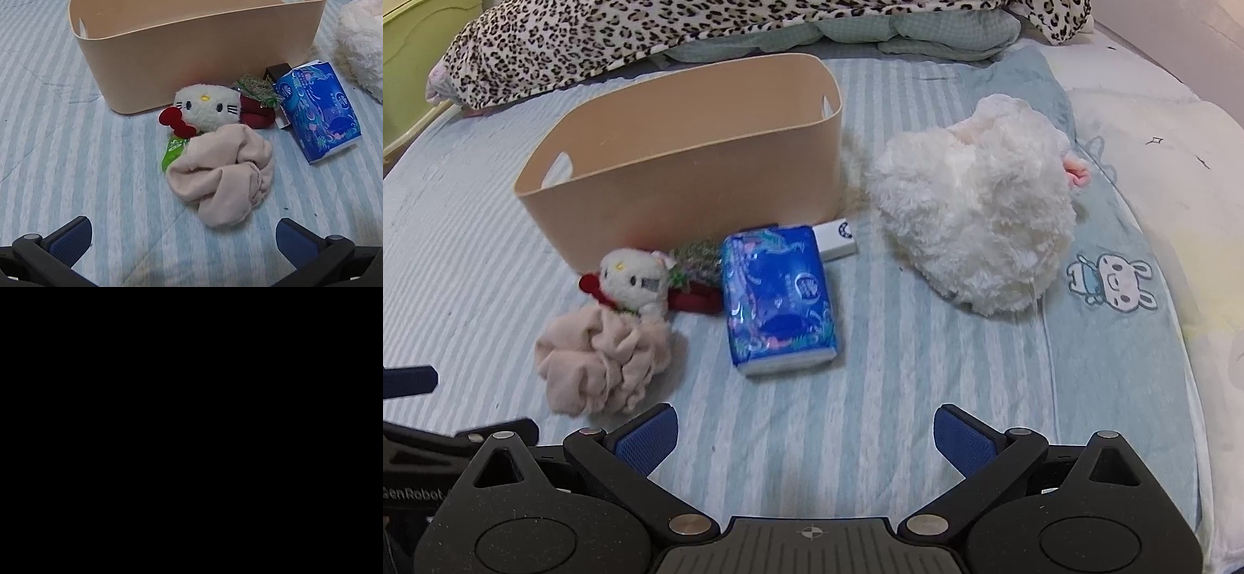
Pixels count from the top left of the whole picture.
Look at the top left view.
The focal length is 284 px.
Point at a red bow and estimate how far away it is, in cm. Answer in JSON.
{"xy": [178, 121], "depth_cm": 27.2}
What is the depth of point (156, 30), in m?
0.227
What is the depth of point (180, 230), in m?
0.243
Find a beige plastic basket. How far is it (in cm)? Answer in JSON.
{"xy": [195, 56], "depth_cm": 26.6}
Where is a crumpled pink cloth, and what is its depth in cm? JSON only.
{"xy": [222, 170], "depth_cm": 19.5}
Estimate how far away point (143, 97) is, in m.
0.298
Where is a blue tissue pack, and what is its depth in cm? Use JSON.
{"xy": [318, 109], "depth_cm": 25.5}
